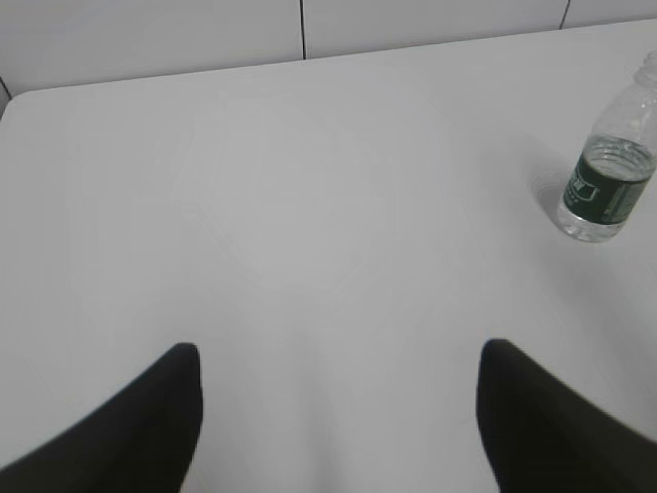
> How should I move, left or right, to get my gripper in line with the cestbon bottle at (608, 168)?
Right, as far as I can tell.
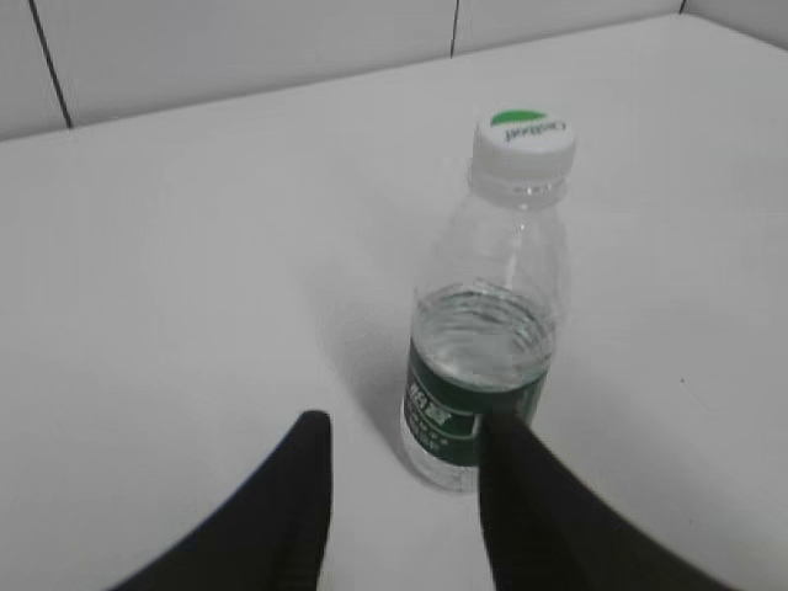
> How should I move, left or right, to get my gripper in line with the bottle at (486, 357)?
Right, as far as I can tell.
